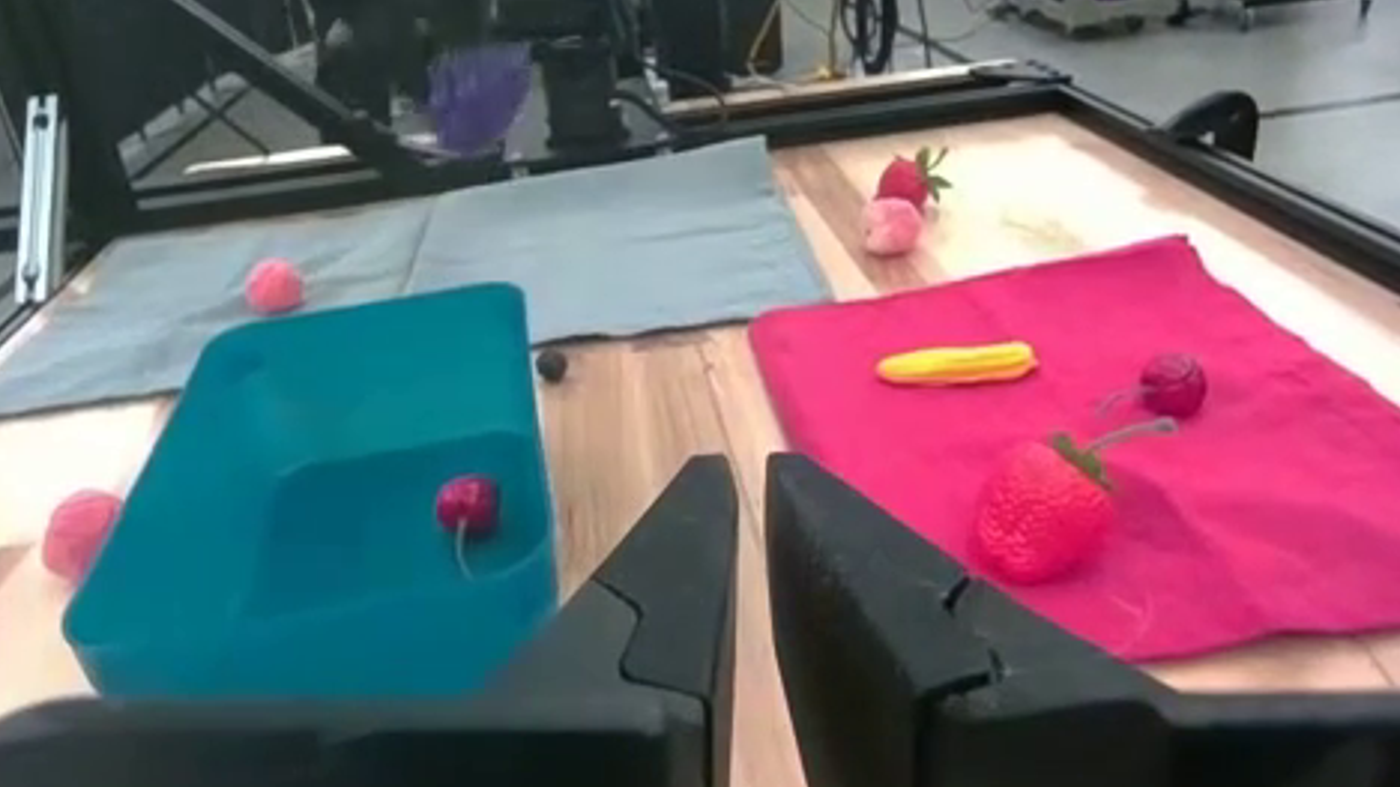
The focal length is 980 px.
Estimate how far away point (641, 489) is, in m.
0.374
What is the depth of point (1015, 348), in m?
0.410
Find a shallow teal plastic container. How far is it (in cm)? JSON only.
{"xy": [276, 585], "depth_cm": 34.5}
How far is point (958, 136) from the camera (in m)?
0.710
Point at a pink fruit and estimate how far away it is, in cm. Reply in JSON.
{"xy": [276, 288], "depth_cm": 54.8}
